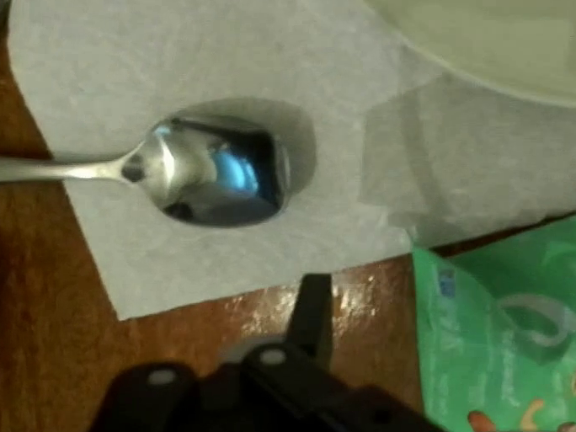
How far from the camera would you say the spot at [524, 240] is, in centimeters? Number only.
19.7
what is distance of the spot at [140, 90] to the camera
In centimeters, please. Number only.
22.7
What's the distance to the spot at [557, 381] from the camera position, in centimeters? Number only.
19.3
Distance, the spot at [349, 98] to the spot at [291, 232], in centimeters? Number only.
5.2
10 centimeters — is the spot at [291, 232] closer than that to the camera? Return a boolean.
False
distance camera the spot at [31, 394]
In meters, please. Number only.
0.266
